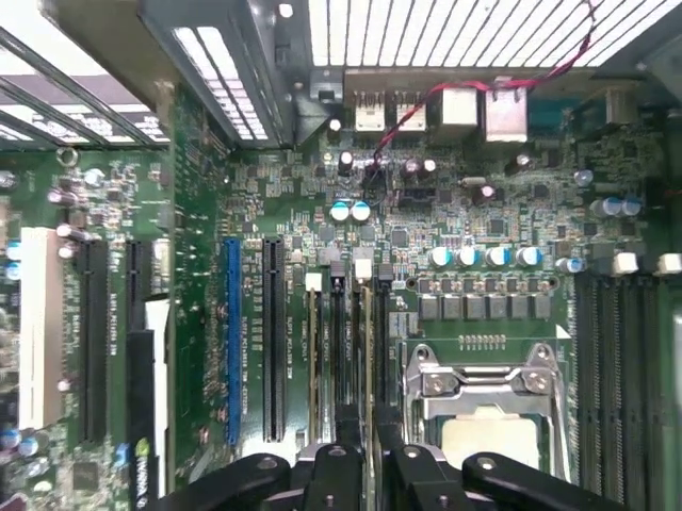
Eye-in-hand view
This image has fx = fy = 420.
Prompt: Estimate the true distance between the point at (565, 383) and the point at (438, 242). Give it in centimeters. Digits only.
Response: 8.9

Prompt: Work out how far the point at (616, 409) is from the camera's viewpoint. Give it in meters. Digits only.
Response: 0.193

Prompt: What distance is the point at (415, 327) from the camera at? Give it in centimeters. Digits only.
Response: 19.5

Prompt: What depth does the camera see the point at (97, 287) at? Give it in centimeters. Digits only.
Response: 18.8

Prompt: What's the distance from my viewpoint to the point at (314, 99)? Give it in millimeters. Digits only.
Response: 180

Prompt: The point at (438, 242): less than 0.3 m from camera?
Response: yes

